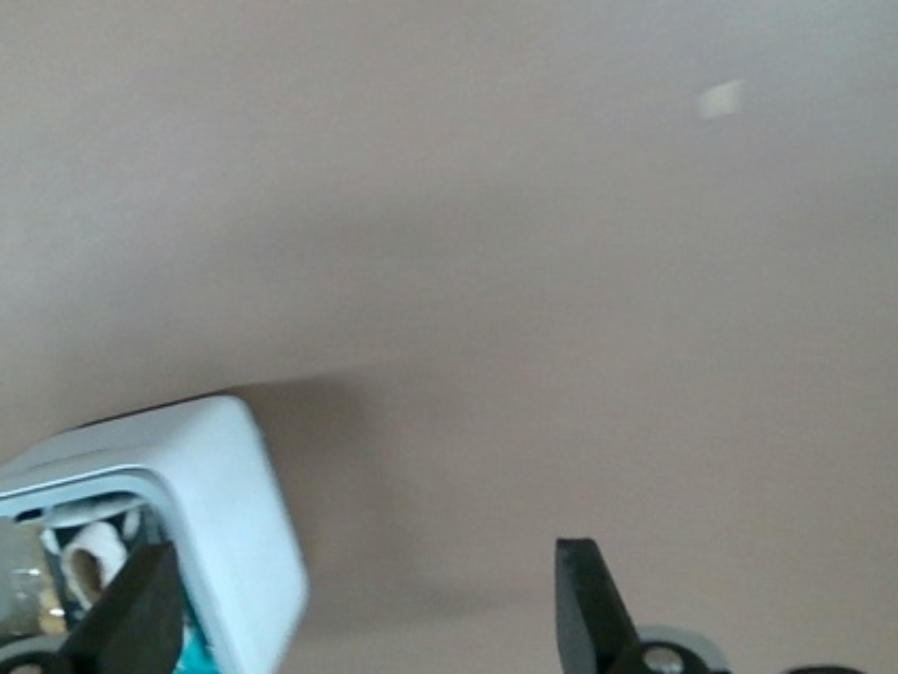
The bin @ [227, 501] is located 0.281 metres from the end effector's fingertips.
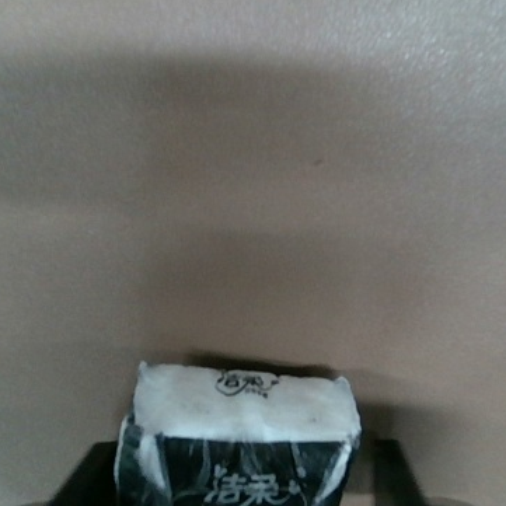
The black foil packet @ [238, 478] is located 0.058 metres from the end effector's fingertips.
